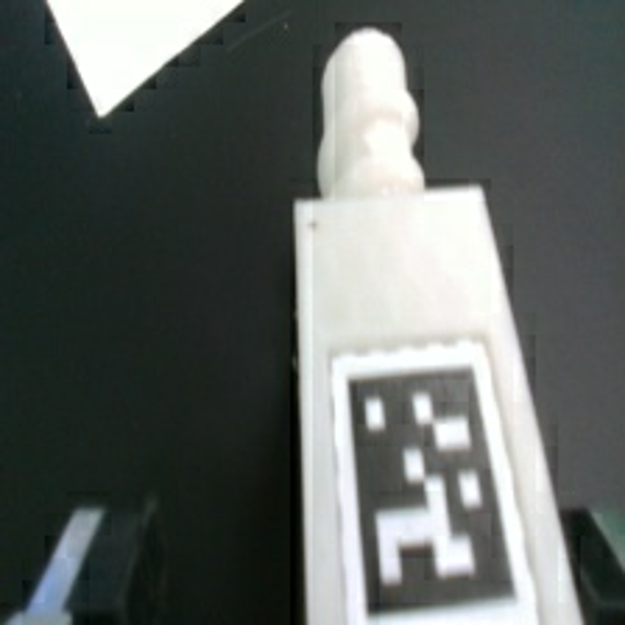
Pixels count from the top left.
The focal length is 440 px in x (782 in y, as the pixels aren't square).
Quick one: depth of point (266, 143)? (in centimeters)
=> 13.6 cm.
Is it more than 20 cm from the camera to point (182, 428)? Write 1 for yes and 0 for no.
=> 0
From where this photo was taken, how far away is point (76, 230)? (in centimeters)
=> 12.5 cm.
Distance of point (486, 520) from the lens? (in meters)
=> 0.061 m.
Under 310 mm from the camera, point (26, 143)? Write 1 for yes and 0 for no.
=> 1
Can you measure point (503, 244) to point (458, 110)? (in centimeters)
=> 3.2 cm.
